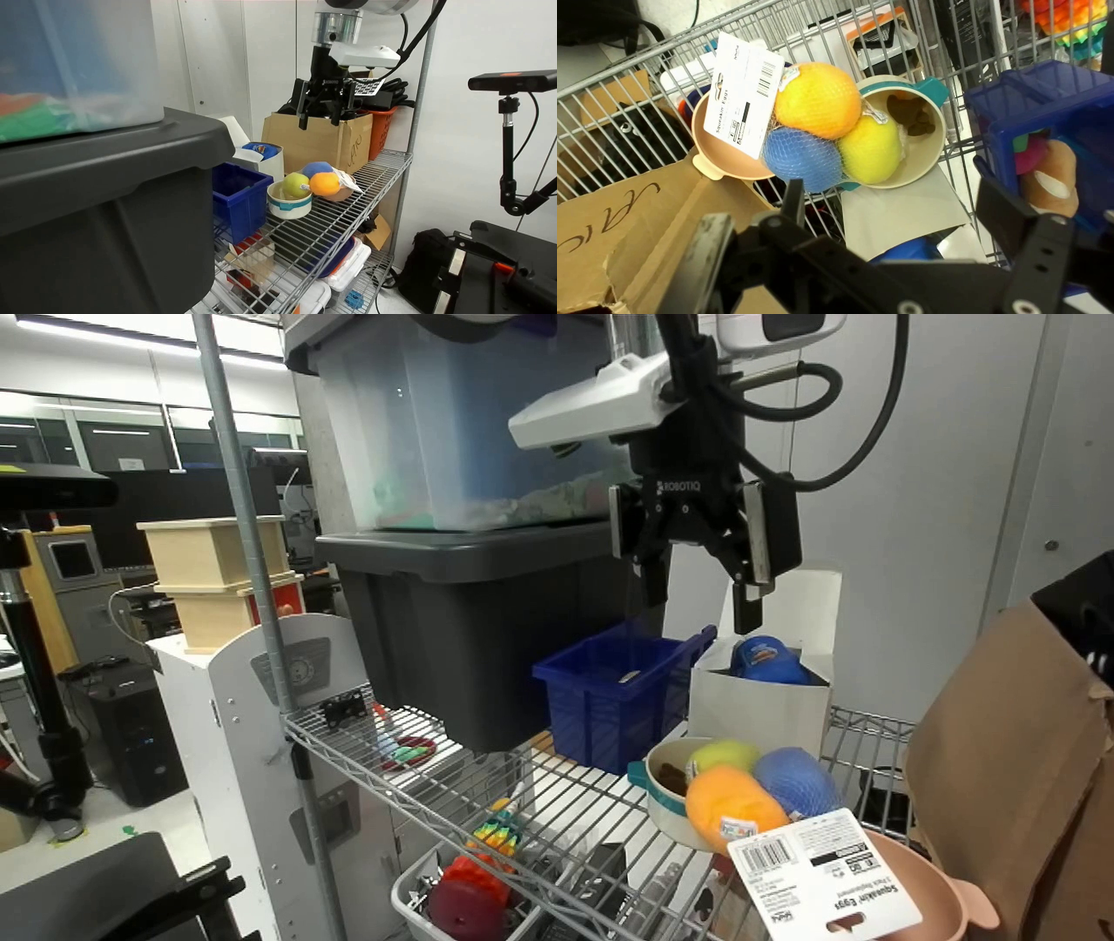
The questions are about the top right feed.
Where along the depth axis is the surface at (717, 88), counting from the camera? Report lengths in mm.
Maybe 312 mm.
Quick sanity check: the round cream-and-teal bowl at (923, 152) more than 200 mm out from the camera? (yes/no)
yes
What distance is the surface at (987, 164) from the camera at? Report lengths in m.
Estimated at 0.384 m.
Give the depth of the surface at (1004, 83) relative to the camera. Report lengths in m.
The depth is 0.350 m.
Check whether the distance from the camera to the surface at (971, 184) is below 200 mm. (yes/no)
no
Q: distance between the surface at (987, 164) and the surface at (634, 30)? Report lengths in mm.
Best guess: 974 mm.
